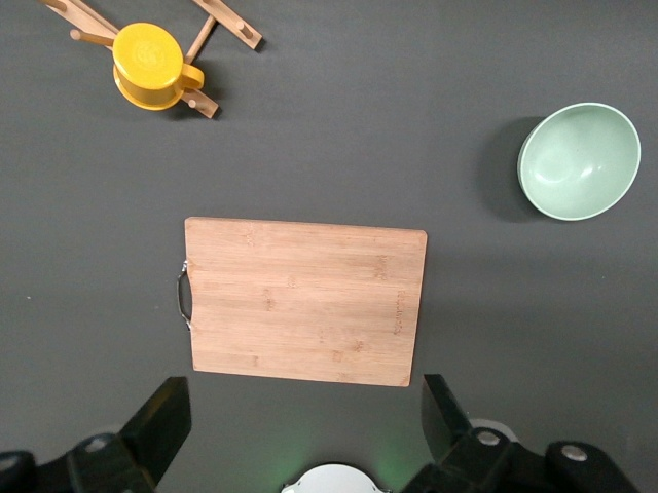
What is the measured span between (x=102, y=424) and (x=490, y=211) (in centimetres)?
69.9

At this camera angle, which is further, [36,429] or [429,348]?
[36,429]

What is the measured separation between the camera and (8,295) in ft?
1.979

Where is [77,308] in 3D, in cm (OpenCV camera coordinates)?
(-38.8, 8.8, 60.3)

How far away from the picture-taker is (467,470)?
0.290 feet

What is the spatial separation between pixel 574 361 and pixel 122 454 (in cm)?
64.4

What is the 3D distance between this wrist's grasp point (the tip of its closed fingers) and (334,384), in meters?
0.472

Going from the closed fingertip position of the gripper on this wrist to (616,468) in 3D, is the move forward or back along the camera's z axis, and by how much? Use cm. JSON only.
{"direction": "back", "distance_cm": 7.4}

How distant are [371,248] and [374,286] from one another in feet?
0.180

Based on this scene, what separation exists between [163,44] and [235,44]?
0.109m

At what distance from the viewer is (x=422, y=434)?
630mm

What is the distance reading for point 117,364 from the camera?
0.625 metres

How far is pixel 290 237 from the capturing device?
544 mm

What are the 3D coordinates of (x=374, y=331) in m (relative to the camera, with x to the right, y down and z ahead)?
(0.061, 0.116, 0.574)

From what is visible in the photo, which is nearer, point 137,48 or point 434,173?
point 137,48

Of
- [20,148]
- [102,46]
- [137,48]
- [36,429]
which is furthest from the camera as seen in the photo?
[36,429]

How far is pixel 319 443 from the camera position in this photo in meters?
0.644

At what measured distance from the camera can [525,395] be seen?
1.977ft

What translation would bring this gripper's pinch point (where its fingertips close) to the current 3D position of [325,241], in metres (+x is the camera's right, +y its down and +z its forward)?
(0.001, -0.075, 0.378)

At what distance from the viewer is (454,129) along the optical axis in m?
0.508

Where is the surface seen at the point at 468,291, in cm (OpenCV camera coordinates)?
(19.3, 5.7, 56.3)

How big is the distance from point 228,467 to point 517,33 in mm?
769

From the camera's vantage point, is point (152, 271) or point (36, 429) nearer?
point (152, 271)

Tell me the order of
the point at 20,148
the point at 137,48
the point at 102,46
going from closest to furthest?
the point at 137,48 → the point at 102,46 → the point at 20,148

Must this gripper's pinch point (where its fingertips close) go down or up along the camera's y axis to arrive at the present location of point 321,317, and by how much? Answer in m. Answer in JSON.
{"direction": "down", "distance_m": 0.034}

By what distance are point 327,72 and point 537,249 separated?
36.5cm

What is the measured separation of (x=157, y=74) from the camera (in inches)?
16.28
